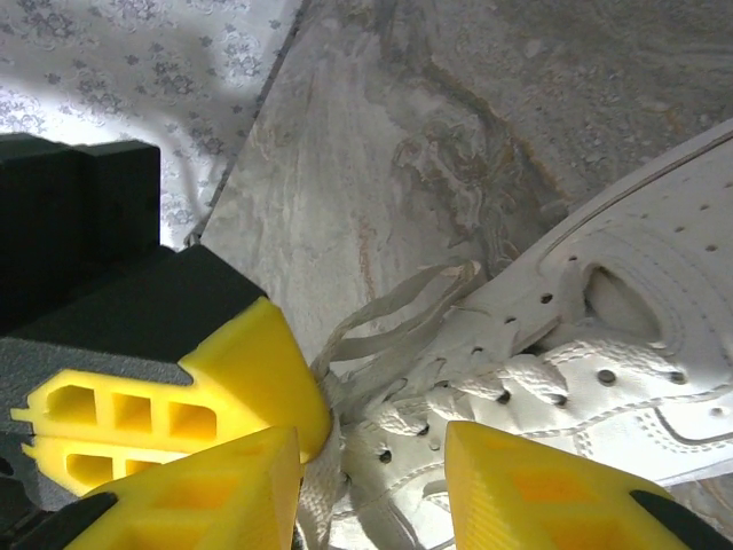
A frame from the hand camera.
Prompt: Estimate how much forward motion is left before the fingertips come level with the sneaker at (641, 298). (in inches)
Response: Roughly 1.0 in

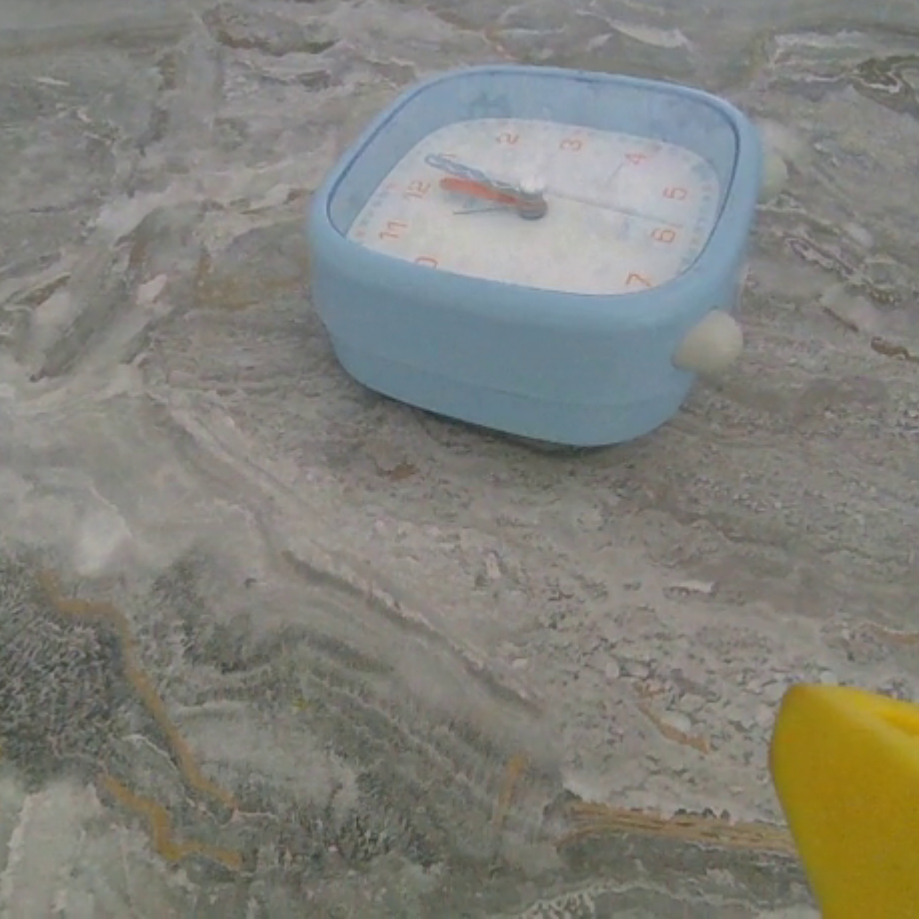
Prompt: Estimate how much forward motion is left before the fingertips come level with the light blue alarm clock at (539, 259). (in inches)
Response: Roughly 3.8 in

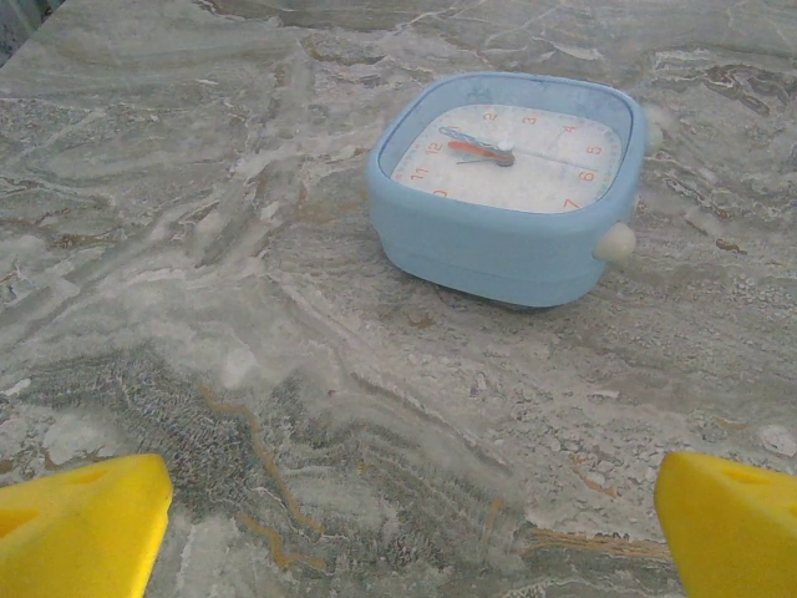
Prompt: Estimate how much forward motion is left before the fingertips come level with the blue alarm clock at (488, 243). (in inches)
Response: Roughly 3.0 in

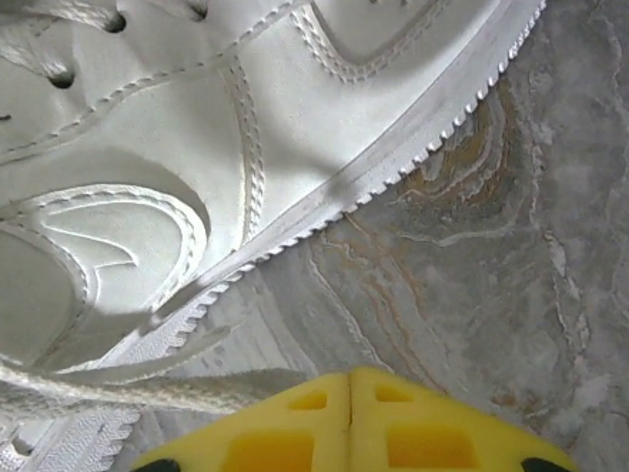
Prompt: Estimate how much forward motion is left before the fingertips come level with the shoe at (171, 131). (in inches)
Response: Roughly 0.8 in

